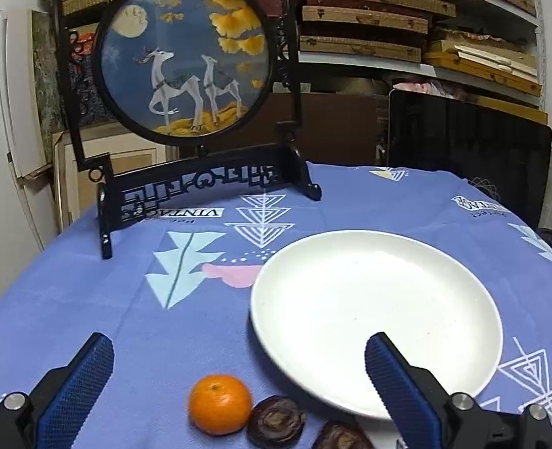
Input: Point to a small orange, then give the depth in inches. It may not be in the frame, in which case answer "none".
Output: 220,405, 7.0 in
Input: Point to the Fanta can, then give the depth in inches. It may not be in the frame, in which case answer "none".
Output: none
